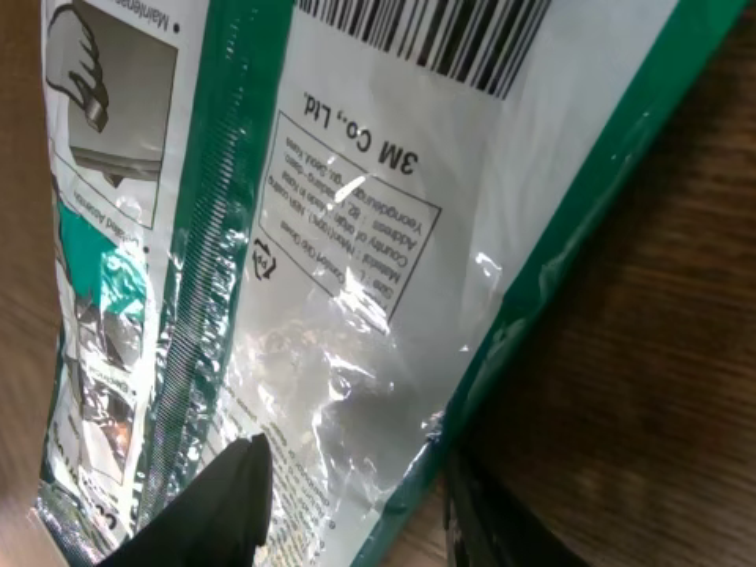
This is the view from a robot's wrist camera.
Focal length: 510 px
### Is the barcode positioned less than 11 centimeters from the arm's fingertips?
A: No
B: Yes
B: Yes

